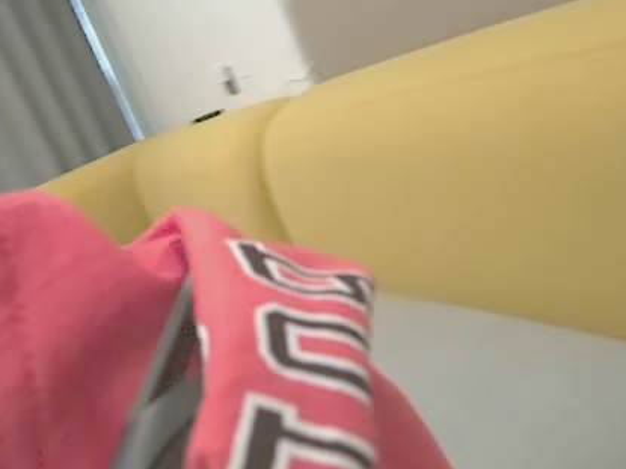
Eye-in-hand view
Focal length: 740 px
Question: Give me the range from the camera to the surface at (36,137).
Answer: About 3.38 metres.

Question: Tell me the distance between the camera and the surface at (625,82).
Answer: About 0.77 metres.

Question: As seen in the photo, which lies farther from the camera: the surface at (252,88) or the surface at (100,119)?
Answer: The surface at (100,119).

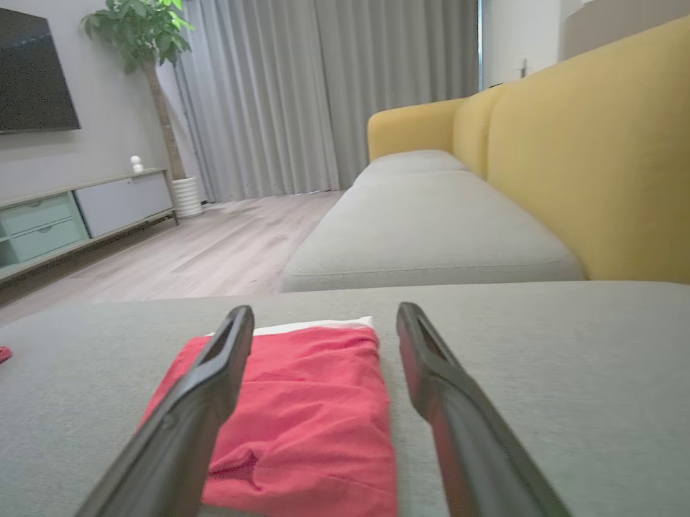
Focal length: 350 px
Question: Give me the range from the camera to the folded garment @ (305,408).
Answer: About 0.21 metres.

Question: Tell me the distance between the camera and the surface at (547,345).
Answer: About 0.32 metres.

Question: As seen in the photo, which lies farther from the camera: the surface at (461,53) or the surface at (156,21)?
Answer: The surface at (461,53).

